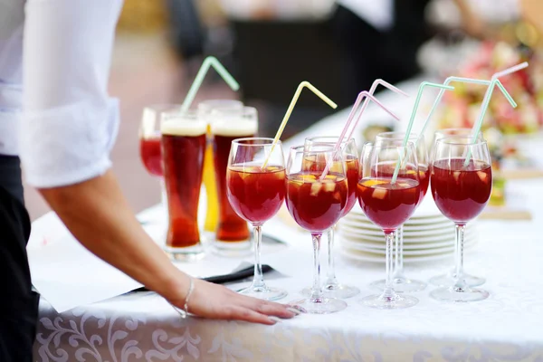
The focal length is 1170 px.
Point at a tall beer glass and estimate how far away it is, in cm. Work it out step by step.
Location: (183, 180)
Opposite edges: (183, 113), (185, 258)
Size in the image = √((185 - 183)² + (258 - 113)²) = 145 px
True size ≈ 20.5 cm
Distance from the camera = focal length × true size / size in the image = 1170 × 20.5 / 145 = 165.4 cm
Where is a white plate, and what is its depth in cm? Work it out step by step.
Location: (406, 238)
Opposite edges: (339, 234), (470, 235)
Size in the image = √((470 - 339)² + (235 - 234)²) = 131 px
True size ≈ 18.1 cm
Distance from the camera = focal length × true size / size in the image = 1170 × 18.1 / 131 = 161.7 cm
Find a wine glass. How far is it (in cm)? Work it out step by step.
Location: (317, 208)
Opposite edges: (315, 143), (319, 313)
Size in the image = √((319 - 315)² + (313 - 143)²) = 170 px
True size ≈ 20.9 cm
Distance from the camera = focal length × true size / size in the image = 1170 × 20.9 / 170 = 143.8 cm
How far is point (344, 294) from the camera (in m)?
1.476
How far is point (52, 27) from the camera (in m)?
1.243
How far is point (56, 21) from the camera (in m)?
1.241
